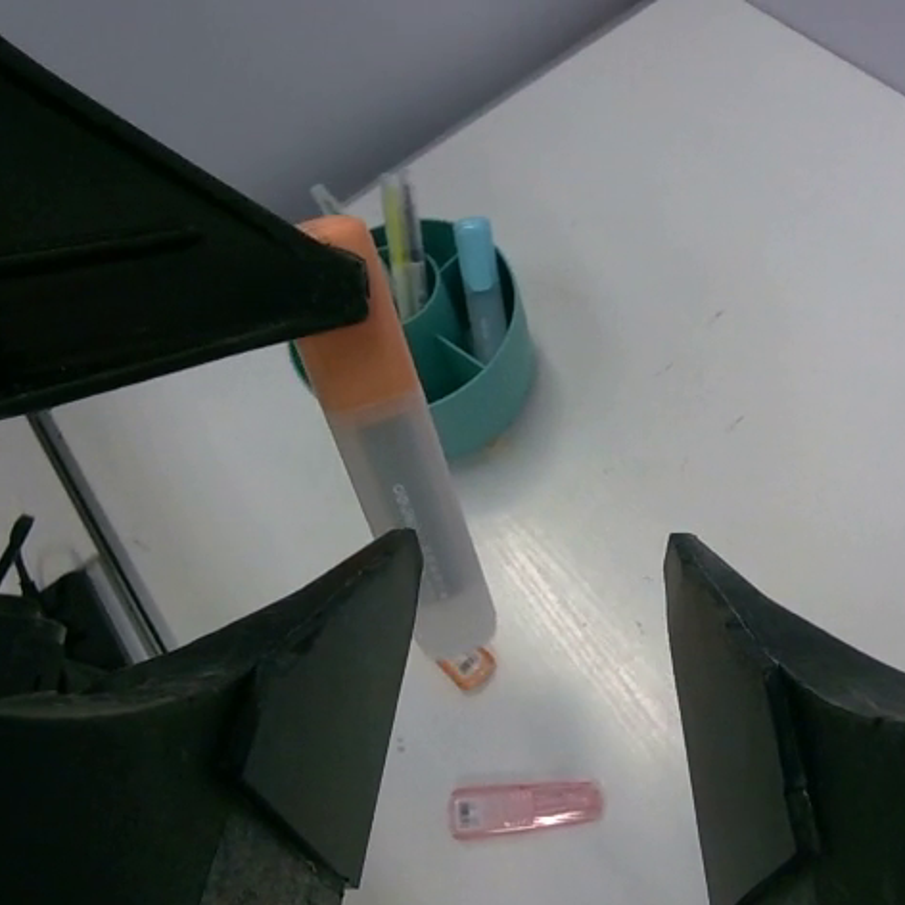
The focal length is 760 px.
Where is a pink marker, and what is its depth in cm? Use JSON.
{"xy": [522, 806], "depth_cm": 41.7}
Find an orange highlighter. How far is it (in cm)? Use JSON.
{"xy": [361, 365], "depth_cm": 17.0}
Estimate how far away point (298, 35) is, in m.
0.57
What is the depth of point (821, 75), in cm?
64.3
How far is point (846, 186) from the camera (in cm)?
58.8
